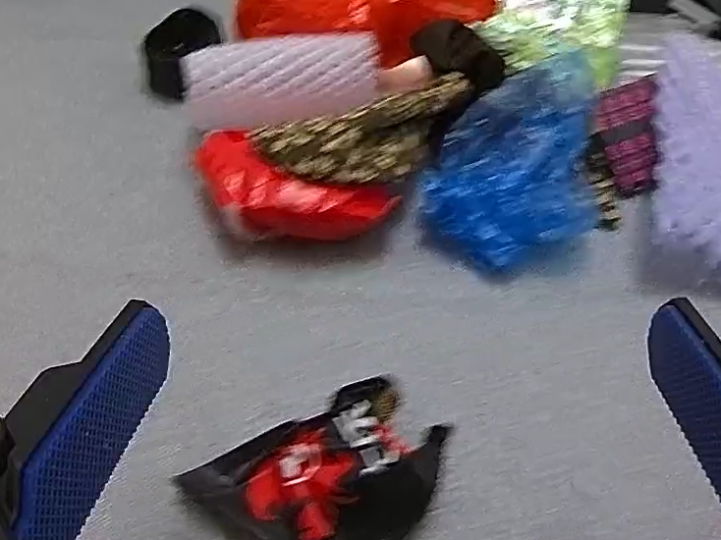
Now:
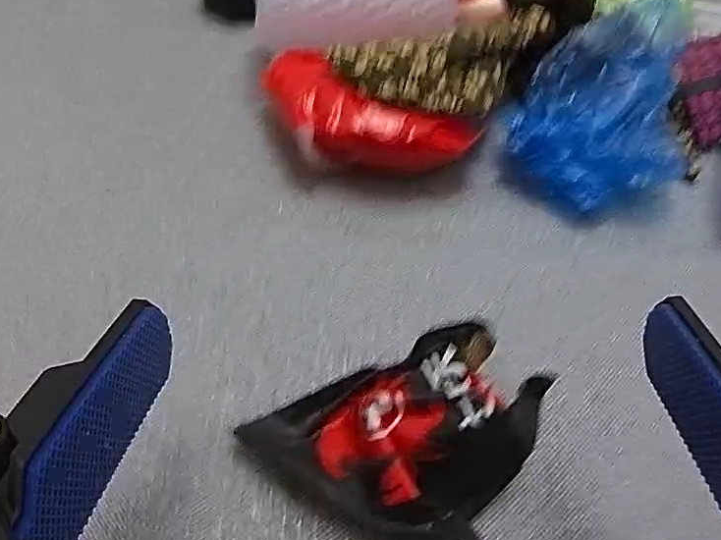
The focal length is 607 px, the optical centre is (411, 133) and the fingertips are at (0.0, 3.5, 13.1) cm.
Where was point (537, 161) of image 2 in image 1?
[453, 222]
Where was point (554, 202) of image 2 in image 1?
[470, 260]
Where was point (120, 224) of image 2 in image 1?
[67, 295]
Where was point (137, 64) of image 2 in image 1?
[84, 145]
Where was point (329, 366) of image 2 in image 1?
[258, 421]
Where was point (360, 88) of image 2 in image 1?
[279, 165]
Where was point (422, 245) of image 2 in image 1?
[344, 308]
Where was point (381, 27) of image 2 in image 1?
[300, 103]
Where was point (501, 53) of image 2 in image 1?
[416, 121]
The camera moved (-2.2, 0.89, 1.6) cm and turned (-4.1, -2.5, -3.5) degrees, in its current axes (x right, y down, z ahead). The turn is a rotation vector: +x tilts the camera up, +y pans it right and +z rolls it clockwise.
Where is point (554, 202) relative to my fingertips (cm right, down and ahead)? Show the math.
In image 1: (470, 260)
Lens distortion: small
Without the rotation = (470, 260) rotated by (4.1, 2.5, 3.5) degrees = (489, 220)
Shift in x = 489 - 554 = -65 px
Pixels from centre = 489 - 411 = 78 px
Depth = (focal length · move right - pixels from centre · move ahead) / shift = (607 · (-2.2) - 78 · 1.6) / (-65) = (-1335.4 - 124.8) / (-65) = -1460.2 / (-65) = 22.5 cm
Right of the camera = (x - centre x) · depth / focal length = (554 - 411) · 22.5 / 607 = 5.3 cm
Down from the camera = (y - centre y) · depth / focal length = (202 - 133) · 22.5 / 607 = 2.6 cm
Offset = (right, down, depth) - fingertips = (5.3, 2.6, 22.5) - (0.0, 3.5, 13.1) = (5.3, -0.9, 9.4) cm
Between the fingers? no
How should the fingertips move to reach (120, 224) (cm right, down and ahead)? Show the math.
In image 1: (67, 295)
Lens distortion: too large to triangulate
Depth by eye ≈ 19.0 cm
Right of the camera ≈ -10.0 cm
Down from the camera ≈ 3.1 cm
Offset = (right, down, depth) - fingertips = (-10.0, 3.1, 19.0) - (0.0, 3.5, 13.1) = (-10.0, -0.4, 5.9) cm
Between the fingers? no
